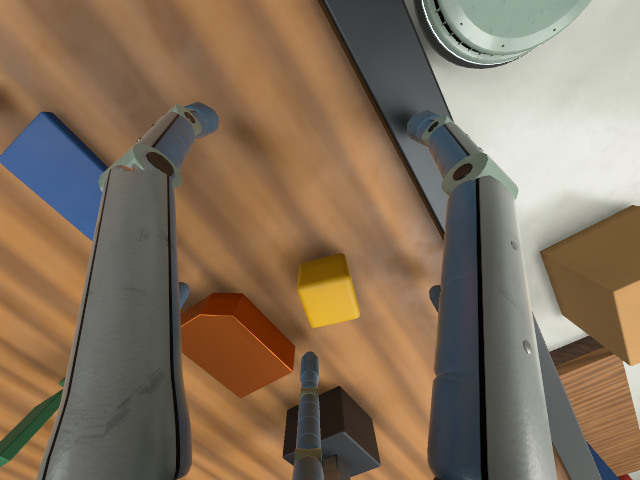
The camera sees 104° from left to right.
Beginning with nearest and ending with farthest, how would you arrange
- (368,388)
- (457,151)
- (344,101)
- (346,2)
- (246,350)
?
(457,151), (346,2), (344,101), (246,350), (368,388)

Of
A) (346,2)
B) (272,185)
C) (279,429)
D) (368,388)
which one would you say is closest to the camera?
(346,2)

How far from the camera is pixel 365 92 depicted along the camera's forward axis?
0.153 m

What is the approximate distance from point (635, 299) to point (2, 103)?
1.542 metres

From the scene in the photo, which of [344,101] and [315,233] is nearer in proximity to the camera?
[344,101]

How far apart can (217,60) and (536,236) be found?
144.4cm

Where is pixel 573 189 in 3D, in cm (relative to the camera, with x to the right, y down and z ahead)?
(106.9, -21.3, 104.9)

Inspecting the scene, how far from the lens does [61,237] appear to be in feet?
0.618

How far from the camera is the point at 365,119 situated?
15.9 cm

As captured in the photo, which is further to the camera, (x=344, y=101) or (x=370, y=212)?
(x=370, y=212)

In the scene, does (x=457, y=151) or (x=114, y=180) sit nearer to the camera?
(x=114, y=180)

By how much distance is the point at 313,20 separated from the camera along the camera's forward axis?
0.138 metres

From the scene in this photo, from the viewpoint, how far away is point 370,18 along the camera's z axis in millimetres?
129

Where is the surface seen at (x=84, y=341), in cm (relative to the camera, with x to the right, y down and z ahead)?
(-3.5, 1.5, 3.7)

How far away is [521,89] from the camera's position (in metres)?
0.896

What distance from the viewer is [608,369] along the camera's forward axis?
4.315 feet

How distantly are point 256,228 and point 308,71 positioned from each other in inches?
4.25

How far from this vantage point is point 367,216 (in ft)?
0.609

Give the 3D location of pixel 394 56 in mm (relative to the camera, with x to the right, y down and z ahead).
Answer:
(41, -100, 136)

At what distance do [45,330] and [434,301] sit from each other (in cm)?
33.5

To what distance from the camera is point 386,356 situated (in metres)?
0.245

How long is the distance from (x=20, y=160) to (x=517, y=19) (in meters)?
0.933

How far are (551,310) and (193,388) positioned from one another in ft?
5.669
